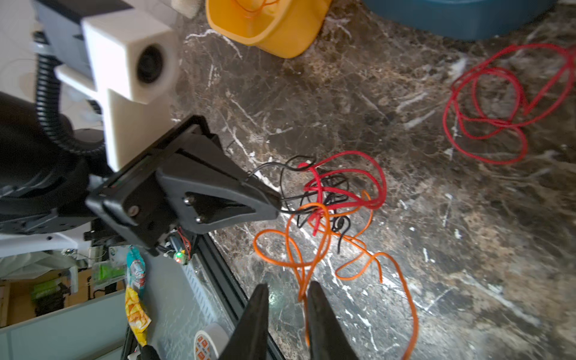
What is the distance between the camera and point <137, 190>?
122 mm

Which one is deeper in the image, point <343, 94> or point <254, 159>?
point <254, 159>

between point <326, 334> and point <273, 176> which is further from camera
point <273, 176>

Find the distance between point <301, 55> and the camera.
244 mm

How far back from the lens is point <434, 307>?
160 mm

